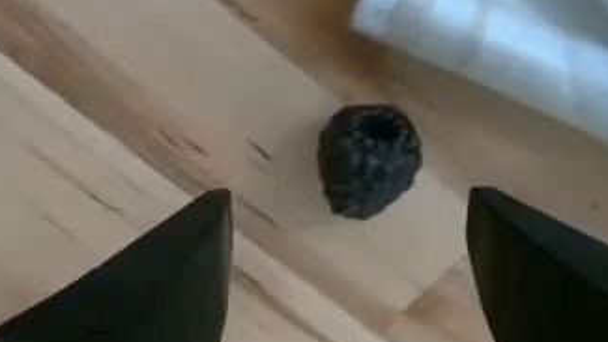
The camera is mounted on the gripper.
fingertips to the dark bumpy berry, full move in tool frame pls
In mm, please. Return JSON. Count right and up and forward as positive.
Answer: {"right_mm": 4, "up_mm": 1, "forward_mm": 19}
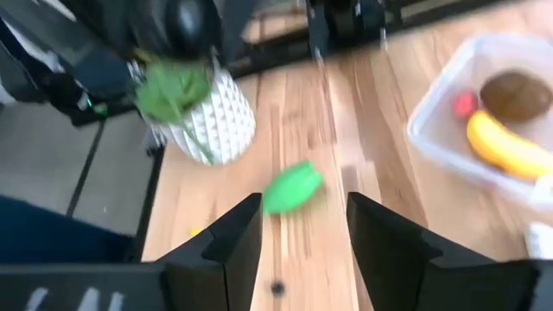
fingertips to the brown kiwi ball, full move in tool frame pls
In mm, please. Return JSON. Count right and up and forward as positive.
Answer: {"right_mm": 243, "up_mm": 13, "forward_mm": 209}
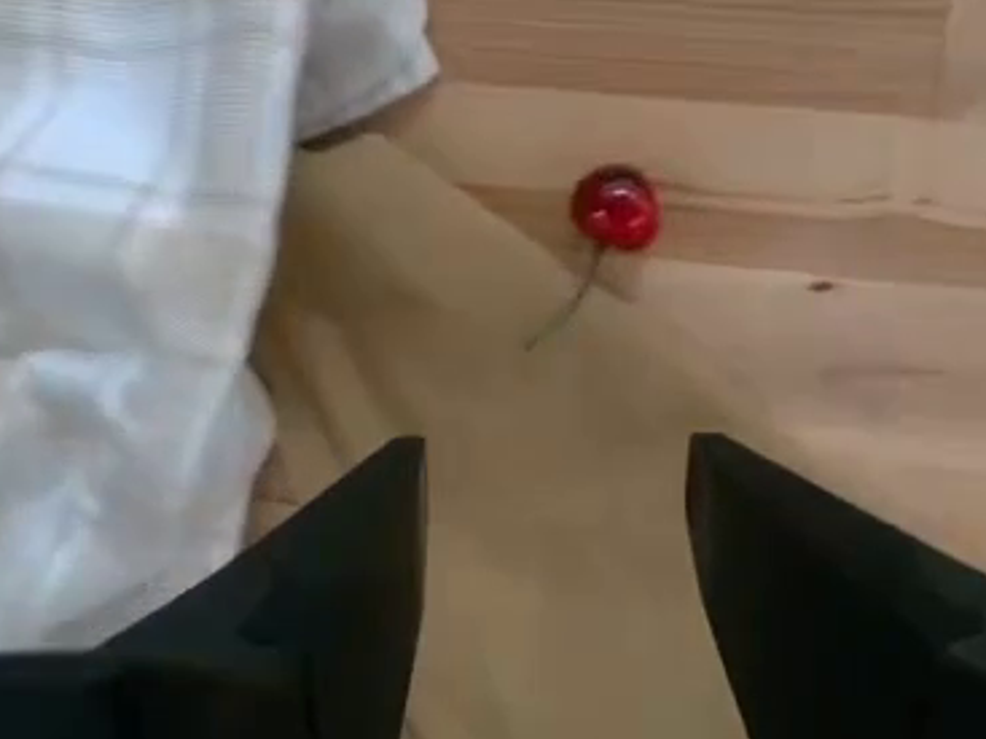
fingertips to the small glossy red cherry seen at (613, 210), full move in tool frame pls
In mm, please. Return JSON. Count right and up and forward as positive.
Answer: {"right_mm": 23, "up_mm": 1, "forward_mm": 131}
